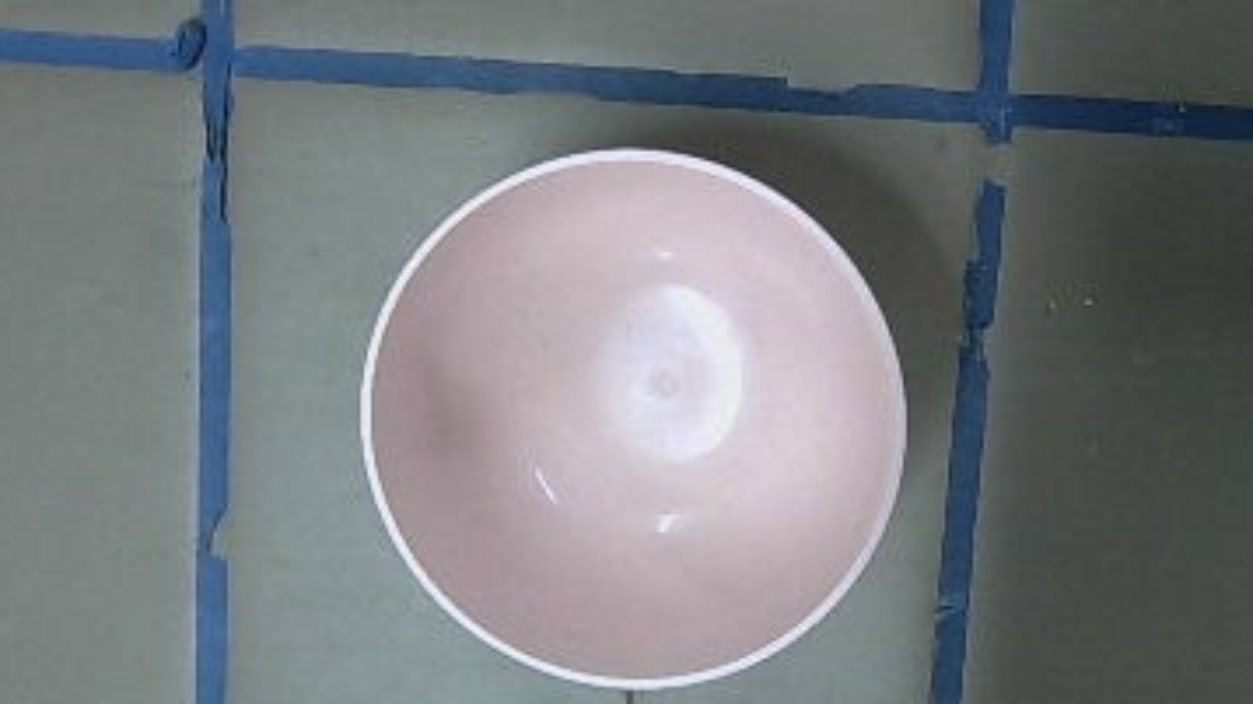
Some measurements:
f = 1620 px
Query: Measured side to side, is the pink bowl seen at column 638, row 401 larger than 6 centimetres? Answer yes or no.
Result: Yes
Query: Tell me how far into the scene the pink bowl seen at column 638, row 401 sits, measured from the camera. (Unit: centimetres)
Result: 50.5 centimetres
